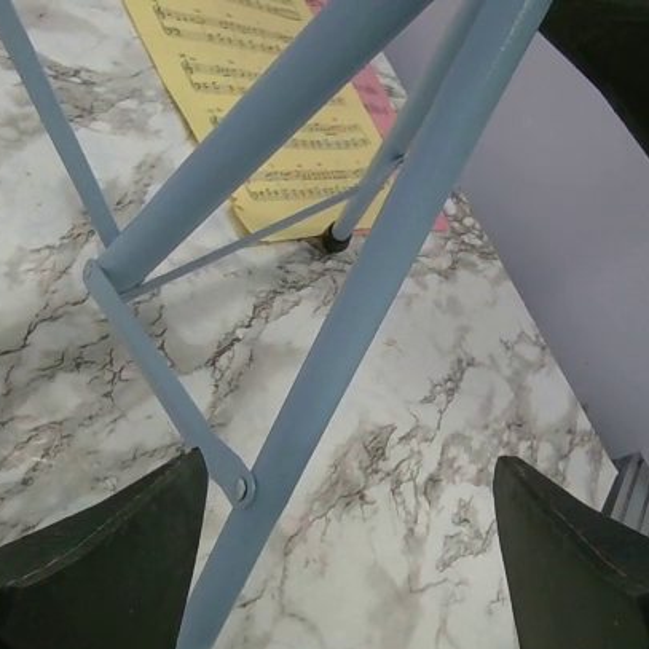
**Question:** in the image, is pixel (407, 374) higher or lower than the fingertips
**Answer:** higher

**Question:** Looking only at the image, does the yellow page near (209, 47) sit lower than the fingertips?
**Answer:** no

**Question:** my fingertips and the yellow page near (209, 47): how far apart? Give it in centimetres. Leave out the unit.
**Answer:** 40.3

